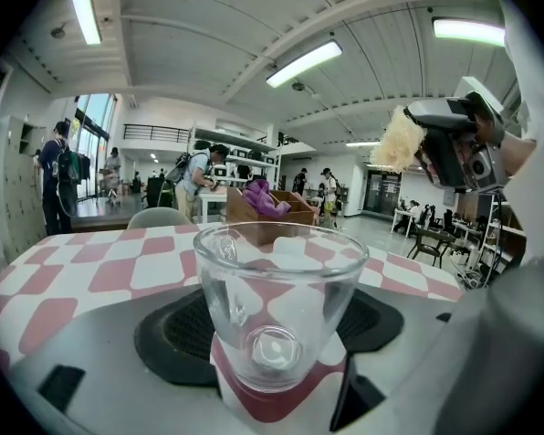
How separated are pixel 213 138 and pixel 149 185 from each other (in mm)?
1485

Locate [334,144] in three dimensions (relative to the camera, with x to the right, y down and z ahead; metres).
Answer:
(2.281, -2.665, 4.425)

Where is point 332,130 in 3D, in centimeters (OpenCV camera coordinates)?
(179.1, -259.5, 347.3)

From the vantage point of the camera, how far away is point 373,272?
8.25 inches

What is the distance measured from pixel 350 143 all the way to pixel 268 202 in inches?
176.09

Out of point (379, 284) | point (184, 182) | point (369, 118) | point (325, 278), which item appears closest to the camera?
point (325, 278)

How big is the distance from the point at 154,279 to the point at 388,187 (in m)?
7.367

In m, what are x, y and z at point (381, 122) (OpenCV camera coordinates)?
(2.627, -2.293, 2.348)

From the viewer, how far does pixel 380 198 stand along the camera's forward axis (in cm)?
533.1

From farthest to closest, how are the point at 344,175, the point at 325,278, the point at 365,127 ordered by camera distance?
the point at 344,175
the point at 365,127
the point at 325,278

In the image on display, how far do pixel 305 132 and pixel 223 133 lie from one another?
2862 millimetres

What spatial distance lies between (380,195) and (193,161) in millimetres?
7052

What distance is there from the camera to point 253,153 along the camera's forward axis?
2753 millimetres

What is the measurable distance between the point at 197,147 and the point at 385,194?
23.365 feet

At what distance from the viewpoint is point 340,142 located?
4233 millimetres

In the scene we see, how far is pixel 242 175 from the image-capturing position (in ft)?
15.943

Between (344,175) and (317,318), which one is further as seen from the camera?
(344,175)

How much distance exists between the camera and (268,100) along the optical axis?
2.531 metres

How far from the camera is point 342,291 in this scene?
0.265 ft

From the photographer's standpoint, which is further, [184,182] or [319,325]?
[184,182]

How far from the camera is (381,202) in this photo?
5.331m

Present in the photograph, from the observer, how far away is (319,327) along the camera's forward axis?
0.081 m

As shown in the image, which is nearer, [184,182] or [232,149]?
[184,182]
